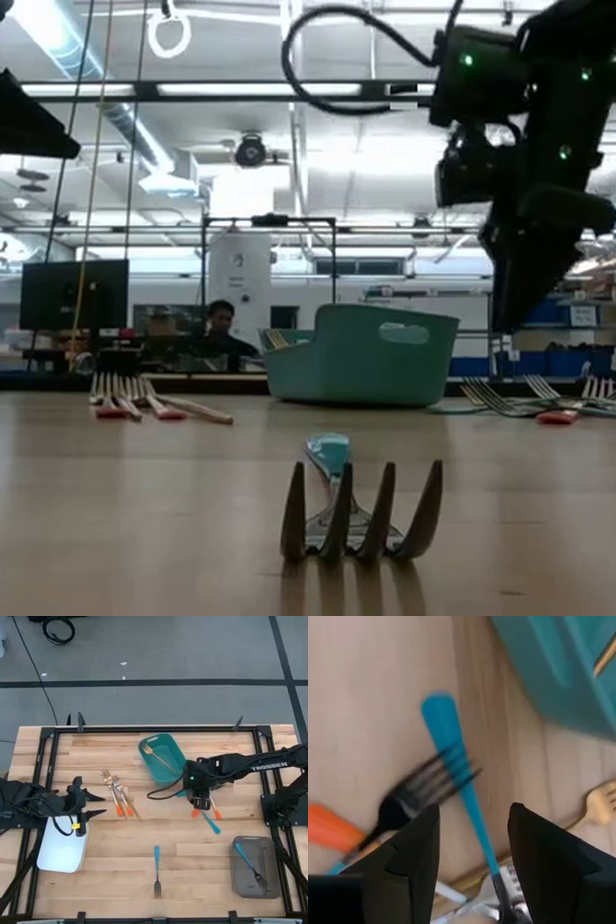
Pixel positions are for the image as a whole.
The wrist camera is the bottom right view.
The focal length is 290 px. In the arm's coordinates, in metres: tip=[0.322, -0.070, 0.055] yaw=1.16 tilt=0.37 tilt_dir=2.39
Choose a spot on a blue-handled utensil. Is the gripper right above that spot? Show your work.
Blue-handled utensil: at (450, 747)
Going straight down, the gripper lands at: (454, 795)
Gap right in the picture ≈ -0.003 m
Gap up in the picture ≈ 0.028 m
Picture right, in the arm's axes = (cos(yaw), sin(yaw)) = (cos(1.16), sin(1.16)) = (0.399, 0.917)
Picture up, in the arm's axes = (-sin(yaw), cos(yaw)) = (-0.917, 0.399)
Move = gap right · picture right + gap up · picture up = -0.003 · (0.399, 0.917) + 0.028 · (-0.917, 0.399) = (-0.027, 0.008) m
Target = tip + move = (0.322, -0.070) + (-0.027, 0.008) = (0.295, -0.062) m
Distance to move = √((-0.027)² + 0.008²) = 0.028 m
Lined up (within 0.02 m)? 0.028 ≥ 0.02, so no
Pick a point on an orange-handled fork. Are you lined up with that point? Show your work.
Orange-handled fork: at (326, 827)
Going straight down, the gripper lands at: (454, 795)
Gap right in the picture ≈ -0.073 m
Gap up in the picture ≈ -0.018 m
Picture right, in the arm's axes = (cos(yaw), sin(yaw)) = (cos(1.16), sin(1.16)) = (0.399, 0.917)
Picture up, in the arm's axes = (-sin(yaw), cos(yaw)) = (-0.917, 0.399)
Move = gap right · picture right + gap up · picture up = -0.073 · (0.399, 0.917) + (-0.018) · (-0.917, 0.399) = (-0.013, -0.074) m
Target = tip + move = (0.322, -0.070) + (-0.013, -0.074) = (0.309, -0.144) m
Distance to move = √((-0.013)² + (-0.074)²) = 0.075 m
Lined up (within 0.02 m)? 0.075 ≥ 0.02, so no
